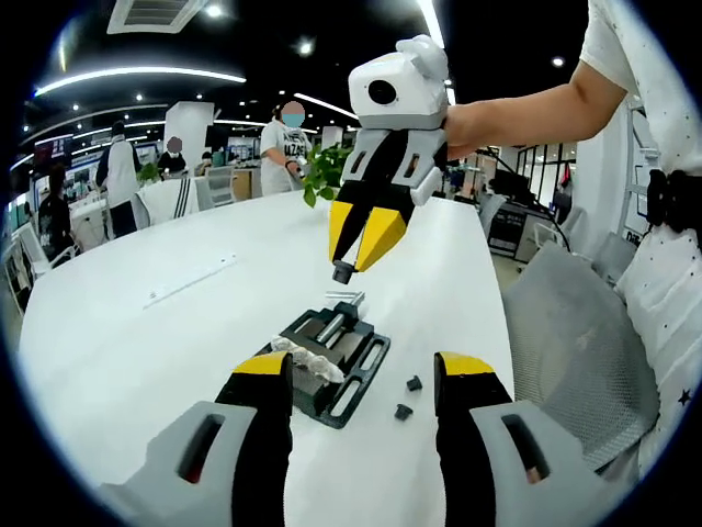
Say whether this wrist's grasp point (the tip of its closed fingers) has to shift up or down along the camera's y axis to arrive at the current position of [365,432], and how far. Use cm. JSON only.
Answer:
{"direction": "down", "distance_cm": 12.0}

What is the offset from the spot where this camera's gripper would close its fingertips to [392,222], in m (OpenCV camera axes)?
(0.020, -0.083, 0.050)

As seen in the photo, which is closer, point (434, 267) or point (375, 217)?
point (375, 217)

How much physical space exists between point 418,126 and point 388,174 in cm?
5.2

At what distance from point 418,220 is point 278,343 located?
0.95 meters

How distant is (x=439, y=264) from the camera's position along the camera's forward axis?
60.1 centimetres

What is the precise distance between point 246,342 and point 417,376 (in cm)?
23.4

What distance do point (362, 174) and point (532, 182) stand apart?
5861mm

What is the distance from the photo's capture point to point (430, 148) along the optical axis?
169 mm

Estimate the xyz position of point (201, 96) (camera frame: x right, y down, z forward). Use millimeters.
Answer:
(-3442, -3462, 3219)

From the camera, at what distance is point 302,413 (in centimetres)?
19.9

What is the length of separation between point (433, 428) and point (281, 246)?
577mm

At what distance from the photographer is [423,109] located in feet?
0.51

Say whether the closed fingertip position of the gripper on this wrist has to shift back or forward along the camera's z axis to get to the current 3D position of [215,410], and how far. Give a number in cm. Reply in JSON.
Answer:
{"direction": "back", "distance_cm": 6.2}

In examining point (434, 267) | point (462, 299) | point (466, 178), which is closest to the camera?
point (462, 299)

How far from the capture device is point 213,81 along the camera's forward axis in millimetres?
2895

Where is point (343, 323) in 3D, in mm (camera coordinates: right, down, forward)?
(-22, 90, 301)

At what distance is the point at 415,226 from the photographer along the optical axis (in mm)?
939

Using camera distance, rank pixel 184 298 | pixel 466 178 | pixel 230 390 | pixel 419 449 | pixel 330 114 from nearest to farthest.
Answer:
pixel 230 390
pixel 419 449
pixel 184 298
pixel 466 178
pixel 330 114

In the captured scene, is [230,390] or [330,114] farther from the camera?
[330,114]

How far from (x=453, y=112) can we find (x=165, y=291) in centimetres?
56.3

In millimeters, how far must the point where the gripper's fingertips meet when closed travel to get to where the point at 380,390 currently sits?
160

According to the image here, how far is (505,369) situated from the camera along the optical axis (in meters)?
0.26

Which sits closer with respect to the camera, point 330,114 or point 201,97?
point 201,97

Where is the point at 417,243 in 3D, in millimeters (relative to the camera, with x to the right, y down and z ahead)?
(188, -43, 748)

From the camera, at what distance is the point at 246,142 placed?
4.85 m

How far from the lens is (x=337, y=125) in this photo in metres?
5.29
